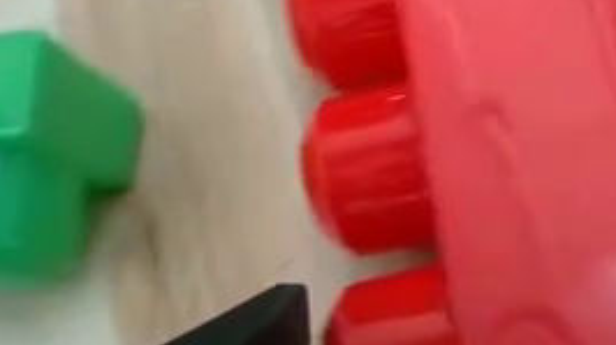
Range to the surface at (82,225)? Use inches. Depth: 6.0 inches.
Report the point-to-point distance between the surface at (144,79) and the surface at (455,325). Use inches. About 3.9 inches, straight-line.
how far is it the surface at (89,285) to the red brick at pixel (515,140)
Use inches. Looks like 3.5 inches.
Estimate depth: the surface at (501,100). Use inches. Approximately 4.1 inches.
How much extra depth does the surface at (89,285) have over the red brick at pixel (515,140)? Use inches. My estimate is 2.0 inches.
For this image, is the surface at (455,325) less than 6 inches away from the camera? Yes.
